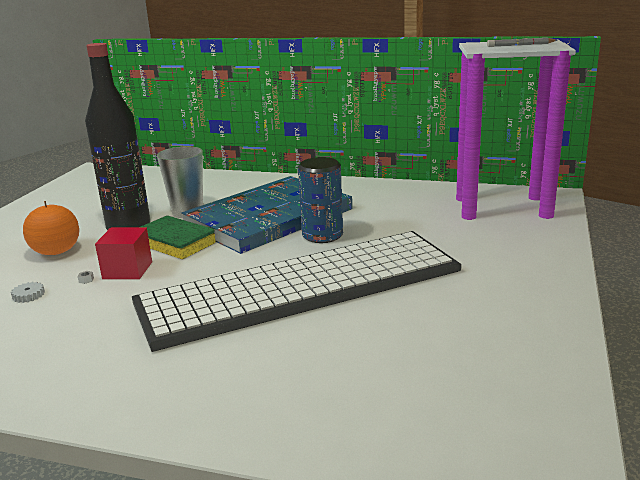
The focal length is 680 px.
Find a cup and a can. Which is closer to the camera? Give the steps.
Cup: pixel (182, 177), depth ≈ 114.3 cm
Can: pixel (320, 199), depth ≈ 102.6 cm
Comparison: 102.6 < 114.3
Answer: can
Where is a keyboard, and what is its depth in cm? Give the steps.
Position in the image: (286, 288)
Edge pixels: (141, 324), (439, 249)
Size in the image = √((439 - 141)² + (324 - 249)²) = 307 px
True size ≈ 42.8 cm
Depth = focal length × true size / size in the image = 680 × 42.8 / 307 = 94.8 cm
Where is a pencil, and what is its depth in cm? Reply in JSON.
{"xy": [519, 42], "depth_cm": 104.5}
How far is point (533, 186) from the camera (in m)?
1.17
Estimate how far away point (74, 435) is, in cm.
67.4
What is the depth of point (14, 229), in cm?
117.1
